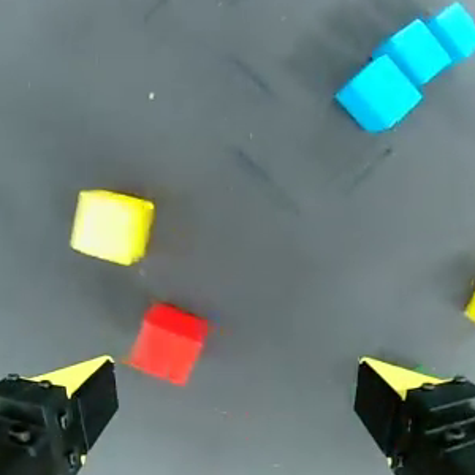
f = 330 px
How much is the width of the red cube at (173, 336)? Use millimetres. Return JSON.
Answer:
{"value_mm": 33}
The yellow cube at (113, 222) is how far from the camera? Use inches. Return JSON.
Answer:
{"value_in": 6.2}
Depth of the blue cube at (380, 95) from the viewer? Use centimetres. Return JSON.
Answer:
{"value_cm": 14.5}
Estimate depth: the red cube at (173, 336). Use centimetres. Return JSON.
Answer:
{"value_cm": 16.7}
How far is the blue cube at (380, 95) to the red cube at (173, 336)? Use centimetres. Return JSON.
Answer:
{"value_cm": 16.3}
